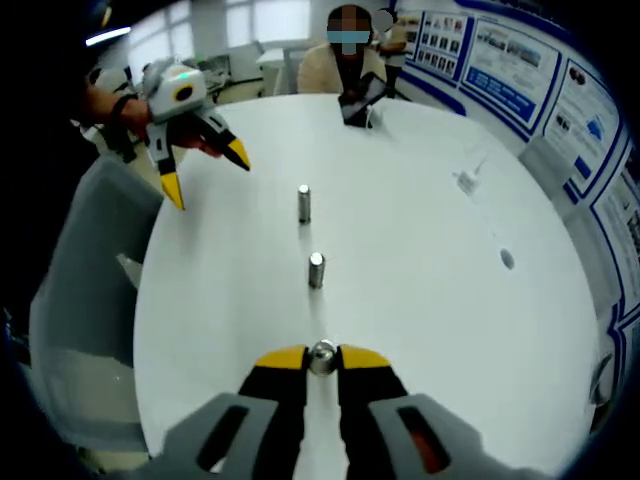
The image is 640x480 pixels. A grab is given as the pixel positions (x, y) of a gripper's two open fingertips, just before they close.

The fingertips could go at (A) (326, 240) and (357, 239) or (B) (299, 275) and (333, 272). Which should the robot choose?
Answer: B

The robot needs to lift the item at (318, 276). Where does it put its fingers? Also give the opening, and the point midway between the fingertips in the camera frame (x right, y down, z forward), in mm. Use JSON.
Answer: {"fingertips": [[299, 281], [333, 265]], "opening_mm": 39, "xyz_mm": [-6, 26, 211]}

